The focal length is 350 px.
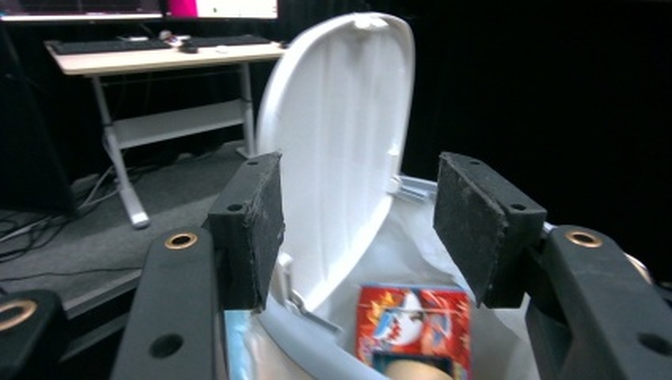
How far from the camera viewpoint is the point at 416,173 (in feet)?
5.658

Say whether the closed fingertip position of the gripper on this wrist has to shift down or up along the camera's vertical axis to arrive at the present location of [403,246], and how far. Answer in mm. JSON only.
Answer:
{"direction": "down", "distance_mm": 48}

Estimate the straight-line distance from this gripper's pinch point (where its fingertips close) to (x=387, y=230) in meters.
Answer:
0.204

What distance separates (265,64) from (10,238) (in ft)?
5.116

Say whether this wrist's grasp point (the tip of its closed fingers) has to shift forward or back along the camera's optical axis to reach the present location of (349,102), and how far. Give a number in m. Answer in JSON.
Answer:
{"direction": "forward", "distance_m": 0.068}

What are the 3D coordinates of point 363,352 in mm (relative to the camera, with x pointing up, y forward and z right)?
(-133, 282, 23)

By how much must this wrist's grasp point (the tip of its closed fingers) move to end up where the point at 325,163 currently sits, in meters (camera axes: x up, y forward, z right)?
(0.016, 0.066, -0.015)

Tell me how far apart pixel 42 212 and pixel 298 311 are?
1.785 meters

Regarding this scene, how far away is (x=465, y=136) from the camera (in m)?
1.449

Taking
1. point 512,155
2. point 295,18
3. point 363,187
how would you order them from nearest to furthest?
point 363,187 < point 512,155 < point 295,18

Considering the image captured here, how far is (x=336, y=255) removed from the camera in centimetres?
21.7

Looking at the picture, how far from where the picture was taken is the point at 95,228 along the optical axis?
157.4 cm

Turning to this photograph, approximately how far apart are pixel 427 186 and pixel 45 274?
5.352 ft

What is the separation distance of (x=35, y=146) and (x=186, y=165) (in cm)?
89.3

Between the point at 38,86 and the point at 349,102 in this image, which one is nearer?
the point at 349,102

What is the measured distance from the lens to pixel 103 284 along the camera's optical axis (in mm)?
1310

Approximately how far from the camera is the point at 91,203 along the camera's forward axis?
1725 millimetres

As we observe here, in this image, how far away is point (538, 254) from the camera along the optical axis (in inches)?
3.00

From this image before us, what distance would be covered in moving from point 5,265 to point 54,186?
353mm

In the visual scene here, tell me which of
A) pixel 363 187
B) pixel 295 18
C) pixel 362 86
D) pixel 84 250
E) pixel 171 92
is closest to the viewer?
pixel 362 86

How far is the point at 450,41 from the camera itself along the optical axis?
140.6 cm

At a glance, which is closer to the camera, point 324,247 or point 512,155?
point 324,247

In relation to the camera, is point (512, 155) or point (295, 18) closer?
point (512, 155)

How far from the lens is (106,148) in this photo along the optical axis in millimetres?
1702

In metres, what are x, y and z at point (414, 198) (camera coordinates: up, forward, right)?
(-0.007, 0.278, 0.063)

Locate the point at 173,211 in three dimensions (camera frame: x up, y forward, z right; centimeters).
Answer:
(-10.7, 174.3, -82.7)

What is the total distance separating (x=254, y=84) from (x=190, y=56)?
0.696m
